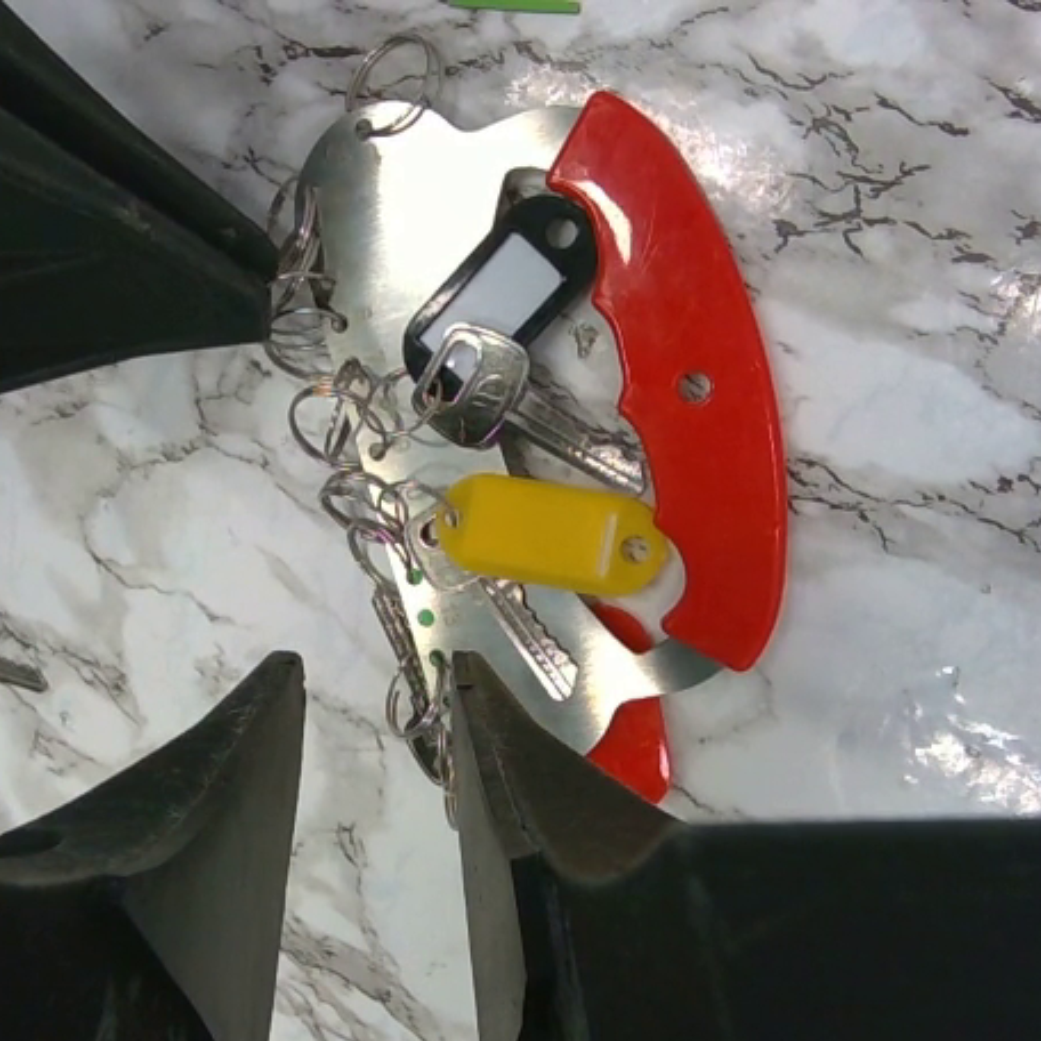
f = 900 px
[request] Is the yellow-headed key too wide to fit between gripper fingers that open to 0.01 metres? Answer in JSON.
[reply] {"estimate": true}
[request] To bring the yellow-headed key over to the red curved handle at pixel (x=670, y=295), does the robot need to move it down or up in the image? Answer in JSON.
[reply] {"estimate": "up"}
